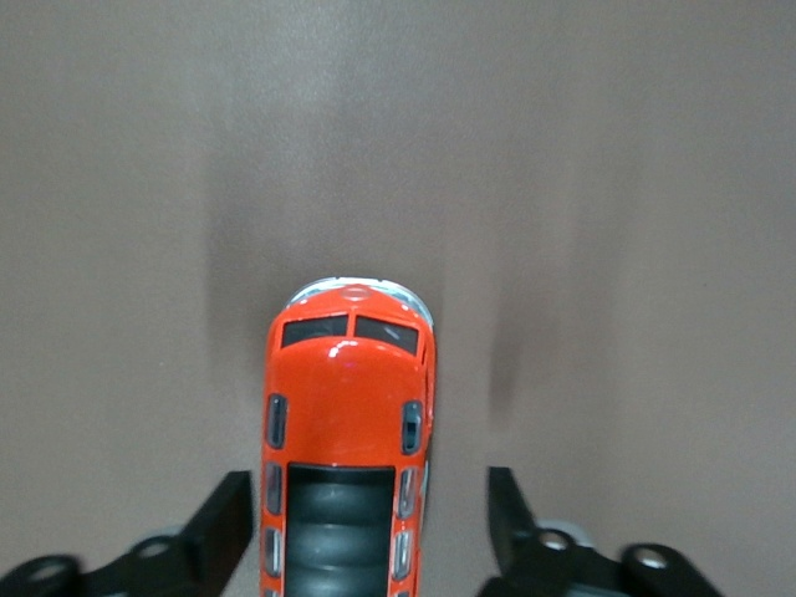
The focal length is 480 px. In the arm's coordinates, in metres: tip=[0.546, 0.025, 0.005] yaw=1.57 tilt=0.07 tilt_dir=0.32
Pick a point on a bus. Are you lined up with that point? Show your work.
Bus: pixel (366, 496)
Going straight down, the gripper lands at: (371, 486)
Gap right in the image: about 0.001 m
Gap up in the image: about 0.019 m (measured parallel to the ground, though from here the point appears below the landing spot)
Image right, in the arm's axes = (cos(yaw), sin(yaw)) = (cos(1.57), sin(1.57)) = (0.001, 1.000)
Image up, in the arm's axes = (-sin(yaw), cos(yaw)) = (-1.000, 0.001)
Move = gap right * image right + gap up * image up = 0.001 * (0.001, 1.000) + 0.019 * (-1.000, 0.001) = (-0.019, 0.001) m
Goal = tip + move = (0.546, 0.025) + (-0.019, 0.001) = (0.527, 0.026) m
Distance to move = sqrt((-0.019)^2 + 0.001^2) = 0.019 m
Lined up (within 0.02 m)? 0.019 < 0.02, so yes
